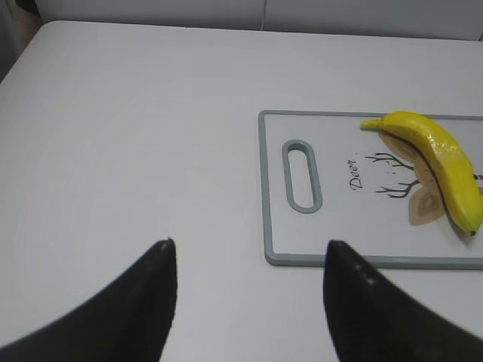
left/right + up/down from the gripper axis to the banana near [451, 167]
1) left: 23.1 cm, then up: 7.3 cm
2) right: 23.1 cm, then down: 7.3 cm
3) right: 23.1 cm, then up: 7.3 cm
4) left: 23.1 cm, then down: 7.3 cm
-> 2)
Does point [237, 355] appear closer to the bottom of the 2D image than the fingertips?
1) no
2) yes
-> 2)
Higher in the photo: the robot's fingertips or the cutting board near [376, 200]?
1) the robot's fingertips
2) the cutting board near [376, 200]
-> 2)
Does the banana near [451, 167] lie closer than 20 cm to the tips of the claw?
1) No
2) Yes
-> 1)
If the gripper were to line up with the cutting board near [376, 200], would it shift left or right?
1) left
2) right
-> 2)
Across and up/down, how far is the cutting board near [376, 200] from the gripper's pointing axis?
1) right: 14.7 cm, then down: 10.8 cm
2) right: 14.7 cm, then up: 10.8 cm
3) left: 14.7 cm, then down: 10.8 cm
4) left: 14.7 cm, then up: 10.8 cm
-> 1)
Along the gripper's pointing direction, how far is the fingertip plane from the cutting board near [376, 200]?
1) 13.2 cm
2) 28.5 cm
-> 2)
